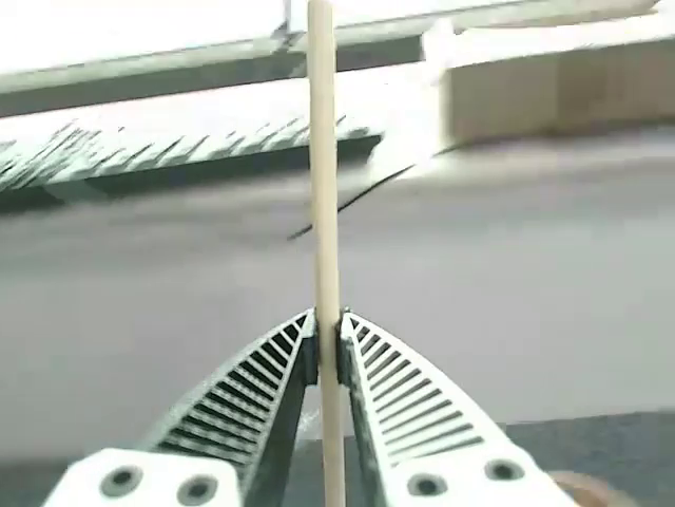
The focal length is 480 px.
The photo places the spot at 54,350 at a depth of 403 mm.
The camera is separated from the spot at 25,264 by 360 mm.
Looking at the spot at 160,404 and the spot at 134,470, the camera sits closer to the spot at 134,470.
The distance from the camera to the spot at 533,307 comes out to 389 mm.
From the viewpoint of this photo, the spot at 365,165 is 314 mm away.
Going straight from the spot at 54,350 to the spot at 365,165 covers 306 mm.
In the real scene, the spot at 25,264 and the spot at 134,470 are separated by 352 mm, point to point.
